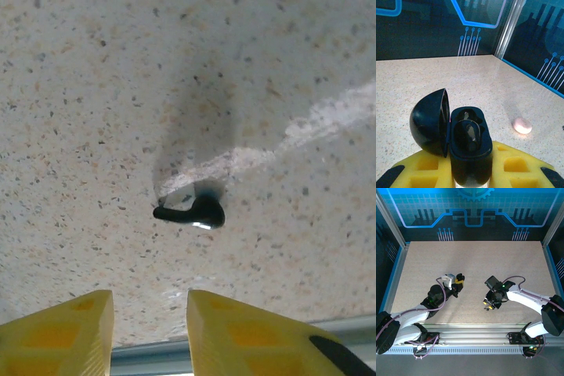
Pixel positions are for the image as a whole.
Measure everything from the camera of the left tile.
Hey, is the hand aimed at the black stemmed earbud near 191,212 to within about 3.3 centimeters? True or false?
true
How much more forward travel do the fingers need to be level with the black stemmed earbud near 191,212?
0.045 meters
